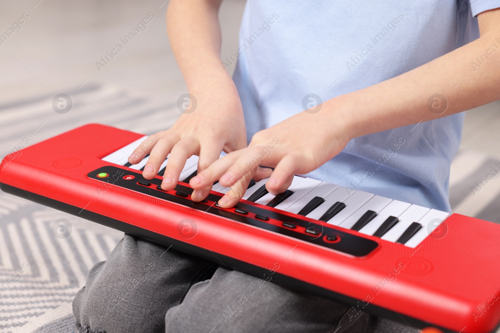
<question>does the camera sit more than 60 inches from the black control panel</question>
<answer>Nope</answer>
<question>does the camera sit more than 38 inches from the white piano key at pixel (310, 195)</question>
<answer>Nope</answer>
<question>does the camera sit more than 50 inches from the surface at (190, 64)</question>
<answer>Nope</answer>
